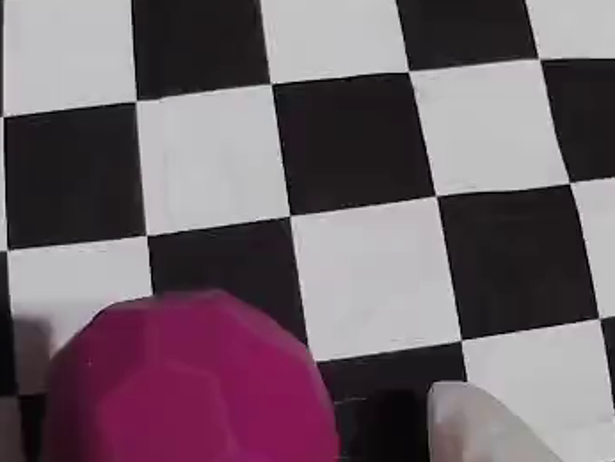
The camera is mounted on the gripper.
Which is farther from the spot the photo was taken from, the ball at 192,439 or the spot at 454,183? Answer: the spot at 454,183
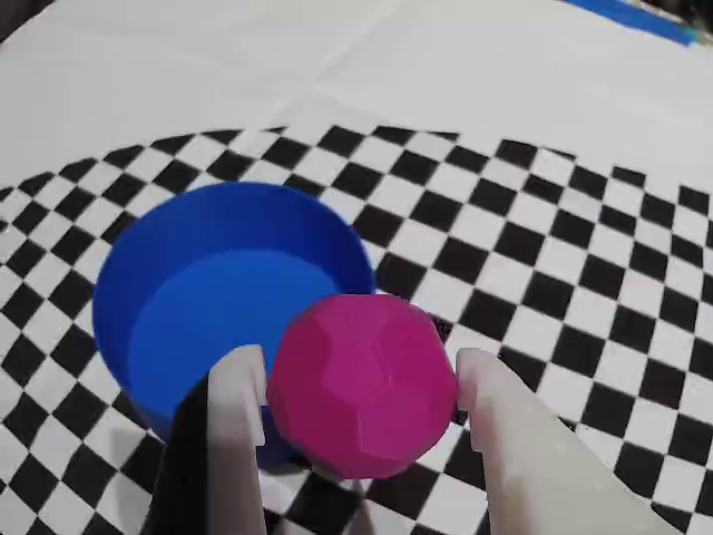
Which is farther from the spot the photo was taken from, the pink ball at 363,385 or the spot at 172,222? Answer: the spot at 172,222
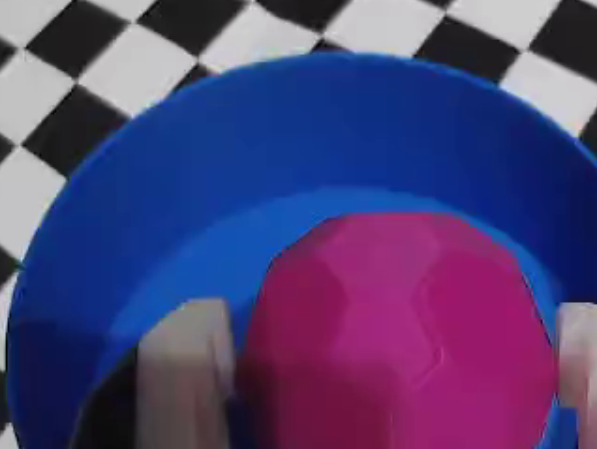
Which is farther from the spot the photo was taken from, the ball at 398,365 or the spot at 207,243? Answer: the spot at 207,243
